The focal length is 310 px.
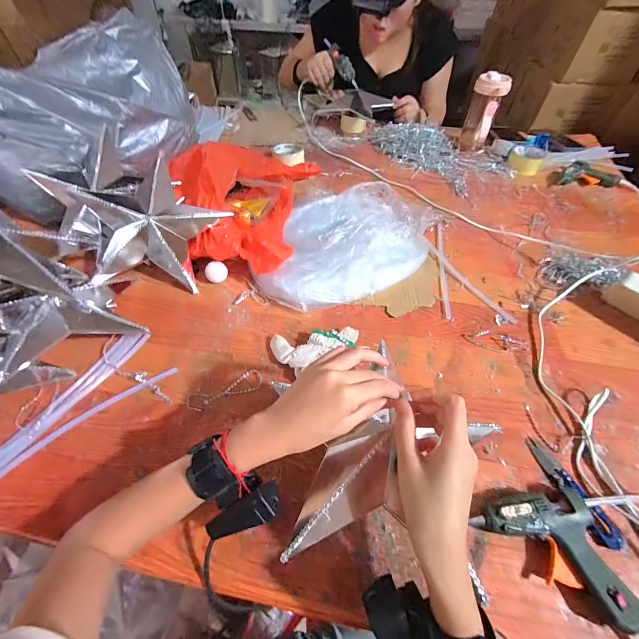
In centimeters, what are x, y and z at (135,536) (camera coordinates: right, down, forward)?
(-16.4, 19.3, 27.6)

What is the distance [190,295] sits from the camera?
1.834ft

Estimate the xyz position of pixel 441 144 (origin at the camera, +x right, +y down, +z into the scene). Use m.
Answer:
(0.359, -0.520, 0.914)

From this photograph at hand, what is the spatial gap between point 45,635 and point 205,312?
40.9 centimetres

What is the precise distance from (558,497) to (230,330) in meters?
0.481

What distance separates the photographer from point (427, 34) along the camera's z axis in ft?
3.373

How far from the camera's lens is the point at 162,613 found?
0.645 m

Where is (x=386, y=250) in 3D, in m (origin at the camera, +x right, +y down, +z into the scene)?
(0.120, -0.126, 0.560)

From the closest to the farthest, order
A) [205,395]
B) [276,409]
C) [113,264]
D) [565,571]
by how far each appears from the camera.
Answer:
[276,409]
[565,571]
[205,395]
[113,264]

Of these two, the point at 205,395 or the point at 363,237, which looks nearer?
the point at 205,395

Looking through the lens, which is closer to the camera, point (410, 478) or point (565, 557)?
point (410, 478)

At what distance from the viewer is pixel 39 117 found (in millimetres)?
571

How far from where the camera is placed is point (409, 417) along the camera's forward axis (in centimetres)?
28.1

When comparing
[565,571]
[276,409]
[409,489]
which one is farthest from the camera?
[565,571]

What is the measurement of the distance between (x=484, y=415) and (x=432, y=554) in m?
0.267

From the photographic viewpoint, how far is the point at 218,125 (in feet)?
3.214

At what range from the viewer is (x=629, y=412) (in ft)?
1.502

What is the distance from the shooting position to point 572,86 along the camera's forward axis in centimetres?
134.8

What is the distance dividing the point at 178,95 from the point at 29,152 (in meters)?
0.339

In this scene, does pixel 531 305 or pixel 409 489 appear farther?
pixel 531 305

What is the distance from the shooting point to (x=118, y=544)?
268mm

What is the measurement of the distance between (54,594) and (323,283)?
0.445m

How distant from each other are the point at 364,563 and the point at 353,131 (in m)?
1.104
